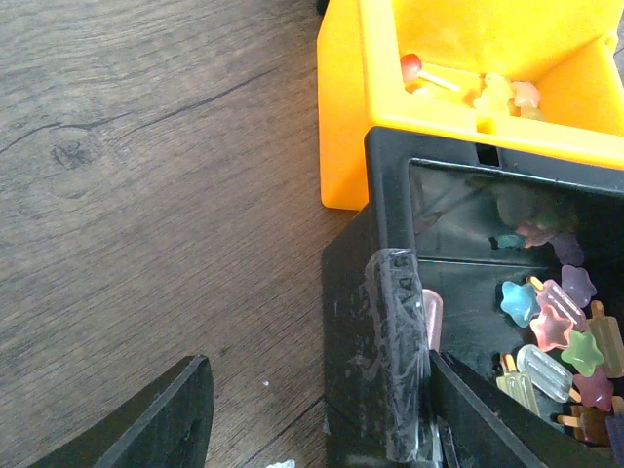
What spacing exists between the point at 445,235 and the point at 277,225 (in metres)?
0.072

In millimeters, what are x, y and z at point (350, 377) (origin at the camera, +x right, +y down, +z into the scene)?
(11, 43, 116)

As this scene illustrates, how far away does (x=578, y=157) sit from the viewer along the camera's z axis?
0.127m

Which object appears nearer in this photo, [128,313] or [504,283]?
[128,313]

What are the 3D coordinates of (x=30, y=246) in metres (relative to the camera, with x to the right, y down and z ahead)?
(-0.104, 0.003, 0.138)

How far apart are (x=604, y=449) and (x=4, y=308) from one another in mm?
245

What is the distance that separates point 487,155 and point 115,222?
13.6 centimetres

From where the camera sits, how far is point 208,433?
93 mm

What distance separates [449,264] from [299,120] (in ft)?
0.333

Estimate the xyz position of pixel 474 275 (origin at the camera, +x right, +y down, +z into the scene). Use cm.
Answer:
(7.6, 1.8, 18.3)

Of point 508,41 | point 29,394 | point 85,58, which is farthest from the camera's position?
point 508,41

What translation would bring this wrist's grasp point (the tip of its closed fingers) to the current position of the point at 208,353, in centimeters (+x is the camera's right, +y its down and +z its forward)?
(-4.1, 0.9, 4.8)

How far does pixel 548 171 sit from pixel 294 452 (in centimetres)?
13.0

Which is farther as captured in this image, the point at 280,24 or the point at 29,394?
the point at 280,24

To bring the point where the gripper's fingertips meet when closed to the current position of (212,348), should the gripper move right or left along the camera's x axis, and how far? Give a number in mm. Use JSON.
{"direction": "left", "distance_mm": 40}

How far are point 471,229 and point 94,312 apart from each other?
5.86 inches

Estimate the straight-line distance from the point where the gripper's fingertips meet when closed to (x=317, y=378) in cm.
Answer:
6.0

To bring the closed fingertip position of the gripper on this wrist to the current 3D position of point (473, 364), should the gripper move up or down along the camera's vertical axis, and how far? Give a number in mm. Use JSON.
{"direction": "down", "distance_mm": 22}

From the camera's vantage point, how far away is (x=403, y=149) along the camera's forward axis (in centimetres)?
10.4

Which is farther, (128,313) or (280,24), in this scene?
(280,24)

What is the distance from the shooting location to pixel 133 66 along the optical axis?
173 mm

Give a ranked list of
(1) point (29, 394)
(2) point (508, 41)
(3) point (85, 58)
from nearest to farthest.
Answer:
(1) point (29, 394) → (3) point (85, 58) → (2) point (508, 41)

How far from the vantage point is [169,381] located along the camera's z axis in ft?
0.247

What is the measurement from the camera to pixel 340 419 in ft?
0.415

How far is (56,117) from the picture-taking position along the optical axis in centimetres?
15.6

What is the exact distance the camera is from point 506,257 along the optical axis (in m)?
0.185

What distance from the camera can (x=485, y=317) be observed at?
177 mm
